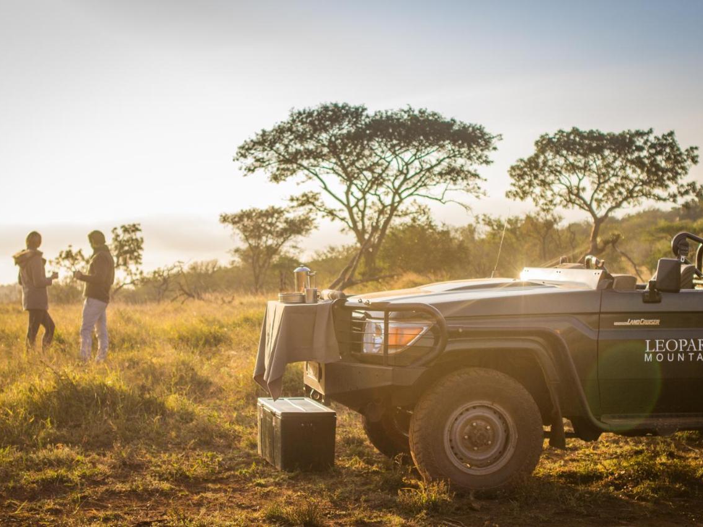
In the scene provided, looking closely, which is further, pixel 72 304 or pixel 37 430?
pixel 72 304

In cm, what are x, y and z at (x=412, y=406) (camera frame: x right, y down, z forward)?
(39, 92, 494)

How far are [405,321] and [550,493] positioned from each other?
143 centimetres

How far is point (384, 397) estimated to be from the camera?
15.9ft

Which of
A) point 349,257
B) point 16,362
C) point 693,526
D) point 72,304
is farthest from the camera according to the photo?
point 349,257

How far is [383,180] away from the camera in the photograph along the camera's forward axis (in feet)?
93.5

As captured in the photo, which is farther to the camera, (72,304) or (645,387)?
(72,304)

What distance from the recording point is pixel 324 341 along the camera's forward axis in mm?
4940

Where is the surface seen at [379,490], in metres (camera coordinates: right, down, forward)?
(0.18, 1.48, 4.99)

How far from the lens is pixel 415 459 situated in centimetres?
460

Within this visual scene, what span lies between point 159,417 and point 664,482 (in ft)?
13.8

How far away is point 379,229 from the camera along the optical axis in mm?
29691

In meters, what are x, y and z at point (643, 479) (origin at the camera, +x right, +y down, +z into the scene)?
(2.00, 1.48, 5.25)

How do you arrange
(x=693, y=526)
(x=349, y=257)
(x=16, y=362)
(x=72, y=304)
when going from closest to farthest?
1. (x=693, y=526)
2. (x=16, y=362)
3. (x=72, y=304)
4. (x=349, y=257)

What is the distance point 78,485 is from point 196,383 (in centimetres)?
333

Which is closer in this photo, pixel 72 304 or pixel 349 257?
pixel 72 304

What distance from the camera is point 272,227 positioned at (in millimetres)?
36240

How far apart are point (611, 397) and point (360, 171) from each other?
78.7 feet

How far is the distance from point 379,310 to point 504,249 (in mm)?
31714

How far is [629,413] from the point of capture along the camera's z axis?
478 centimetres

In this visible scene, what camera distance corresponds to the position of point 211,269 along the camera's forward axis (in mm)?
43296

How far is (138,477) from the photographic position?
540 centimetres

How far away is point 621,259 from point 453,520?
103 feet
